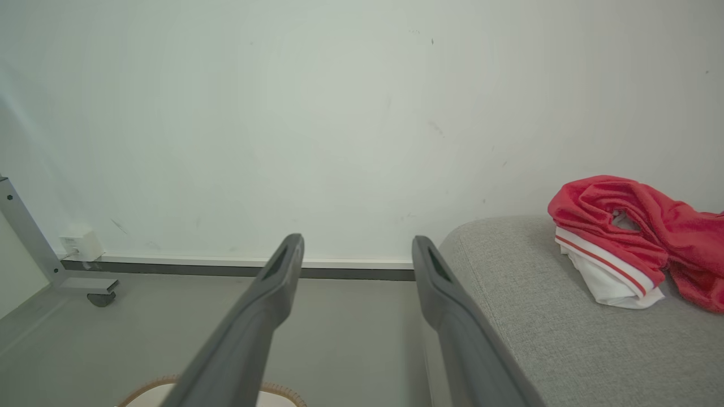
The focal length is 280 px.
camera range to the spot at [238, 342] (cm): 6.6
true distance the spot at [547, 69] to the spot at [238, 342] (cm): 69.5
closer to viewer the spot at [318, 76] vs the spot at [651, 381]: spot at [651, 381]
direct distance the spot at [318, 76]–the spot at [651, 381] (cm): 64.9
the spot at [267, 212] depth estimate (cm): 74.1
